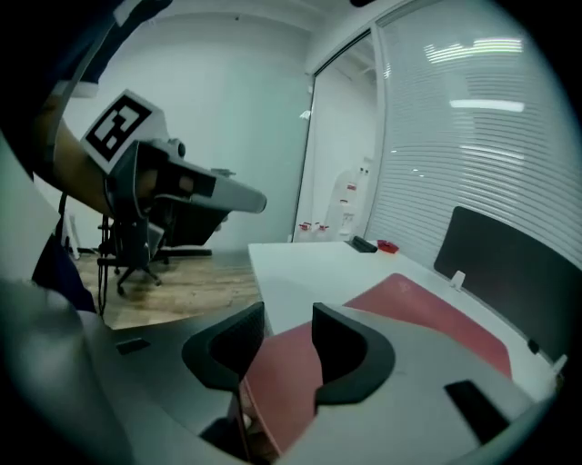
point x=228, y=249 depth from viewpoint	1.50 m
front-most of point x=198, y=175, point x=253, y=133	point x=198, y=175
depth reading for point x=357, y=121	1.71 m
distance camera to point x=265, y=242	1.61 m
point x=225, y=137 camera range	1.09 m
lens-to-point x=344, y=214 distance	1.90 m
